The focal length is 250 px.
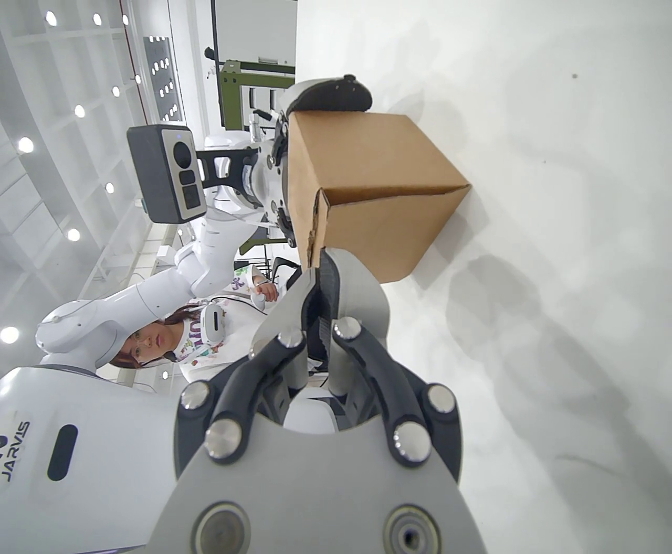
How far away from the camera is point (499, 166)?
4.17 inches

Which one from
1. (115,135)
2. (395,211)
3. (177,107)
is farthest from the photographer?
(177,107)

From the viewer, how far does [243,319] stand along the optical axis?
962mm

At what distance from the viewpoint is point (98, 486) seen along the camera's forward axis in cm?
28.4

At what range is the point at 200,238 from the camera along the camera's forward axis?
0.406 m

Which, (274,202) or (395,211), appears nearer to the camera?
(395,211)

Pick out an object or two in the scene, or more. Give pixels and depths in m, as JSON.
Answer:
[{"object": "carton", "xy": [378, 172], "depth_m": 0.120}]

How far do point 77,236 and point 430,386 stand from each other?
5.872 metres

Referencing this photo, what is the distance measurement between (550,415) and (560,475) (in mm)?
25

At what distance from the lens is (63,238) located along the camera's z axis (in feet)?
12.352

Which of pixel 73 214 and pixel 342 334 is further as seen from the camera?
pixel 73 214

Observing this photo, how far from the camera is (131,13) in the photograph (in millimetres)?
4520

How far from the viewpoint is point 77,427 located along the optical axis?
12.11 inches

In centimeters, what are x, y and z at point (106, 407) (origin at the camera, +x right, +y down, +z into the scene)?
(-34.3, 22.7, 34.8)

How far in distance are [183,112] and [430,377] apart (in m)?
7.333

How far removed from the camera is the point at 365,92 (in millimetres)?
157

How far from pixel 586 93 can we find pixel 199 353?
1.061 m

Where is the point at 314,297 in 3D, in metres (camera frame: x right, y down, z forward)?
(-0.008, 0.017, 0.111)
